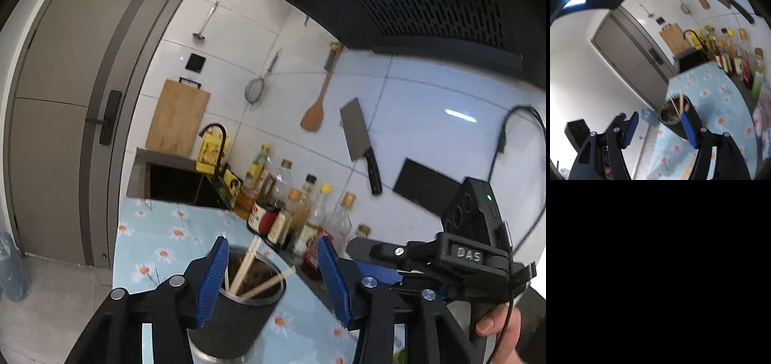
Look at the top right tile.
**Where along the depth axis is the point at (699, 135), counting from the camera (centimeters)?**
7.2 centimeters.

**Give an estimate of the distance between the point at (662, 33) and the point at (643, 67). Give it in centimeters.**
I get 63.8 centimeters.

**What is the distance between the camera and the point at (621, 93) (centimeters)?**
I'd say 146.2 centimeters.

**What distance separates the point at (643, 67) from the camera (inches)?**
Maybe 52.7 inches.

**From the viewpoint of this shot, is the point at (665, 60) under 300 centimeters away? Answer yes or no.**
Yes.

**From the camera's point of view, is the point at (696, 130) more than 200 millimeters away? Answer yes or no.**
No.

